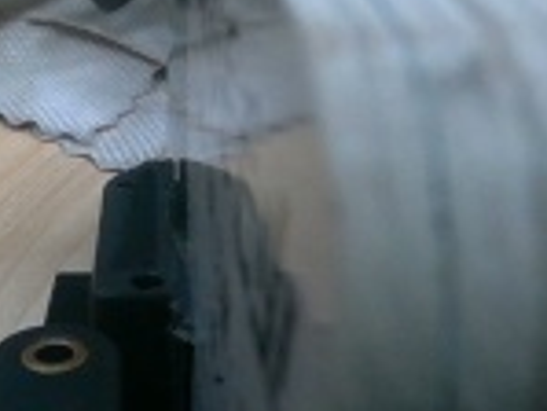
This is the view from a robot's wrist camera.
**From where this photo was taken, how far away is the spot at (174,343)?
a: 0.06 m b: 0.10 m**
b

**Check whether the distance from the camera to the spot at (71,379) exceeds 0.2 m.
a: No b: Yes**
a

**In terms of distance from the camera, does the spot at (137,273) exceed the spot at (324,405)?
a: Yes b: No**
a

**the depth at the spot at (133,346)?
a: 0.10 m b: 0.16 m c: 0.06 m**
a

**How far does the spot at (27,310) lie from the point of view of this shot?
a: 0.20 m b: 0.06 m c: 0.09 m d: 0.13 m**
a

